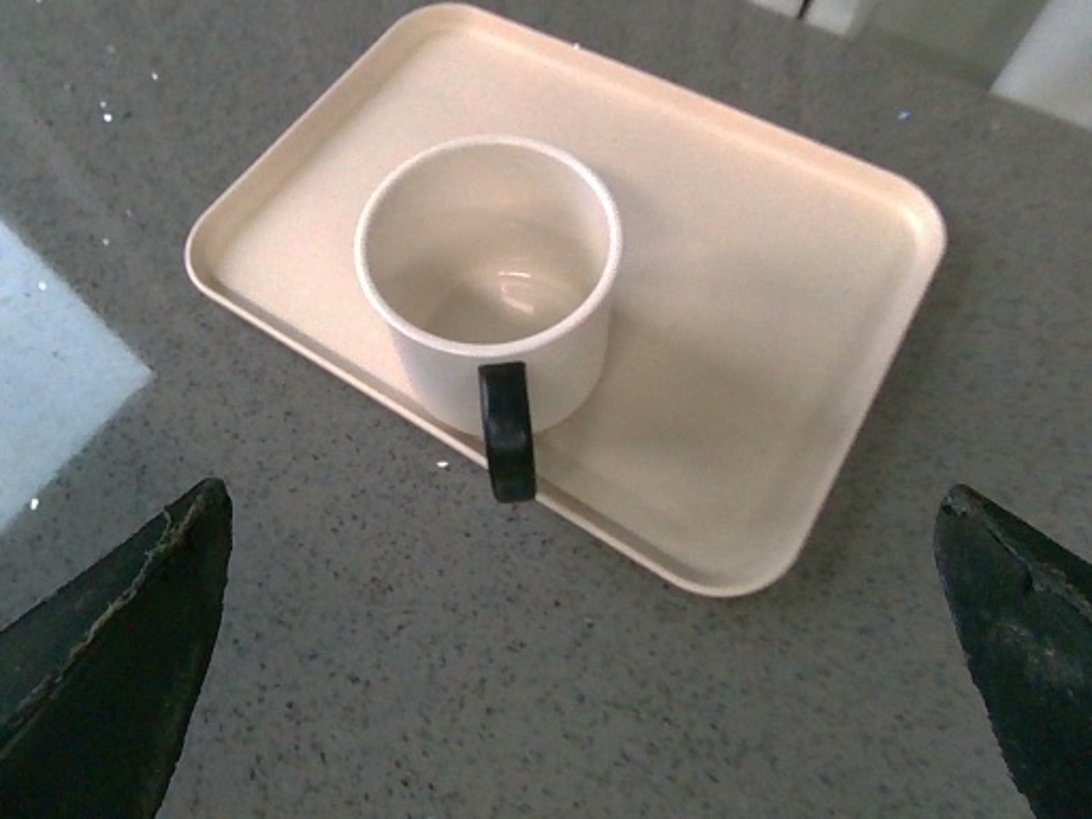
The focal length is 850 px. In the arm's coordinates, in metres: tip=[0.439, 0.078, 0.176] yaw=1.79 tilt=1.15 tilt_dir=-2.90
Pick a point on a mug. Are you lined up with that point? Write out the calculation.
Mug: pixel (487, 244)
Spot straight below the gripper: (550, 778)
Offset right in the picture ≈ -0.026 m
Offset up in the picture ≈ 0.193 m
Picture right, in the arm's axes = (cos(yaw), sin(yaw)) = (cos(1.79), sin(1.79)) = (-0.217, 0.976)
Picture up, in the arm's axes = (-sin(yaw), cos(yaw)) = (-0.976, -0.217)
Move = offset right · picture right + offset up · picture up = -0.026 · (-0.217, 0.976) + 0.193 · (-0.976, -0.217) = (-0.183, -0.067) m
Goal = tip + move = (0.439, 0.078) + (-0.183, -0.067) = (0.256, 0.011) m
Length of the move = √((-0.183)² + (-0.067)²) = 0.195 m
Lined up (within 0.02 m)? 0.195 ≥ 0.02, so no
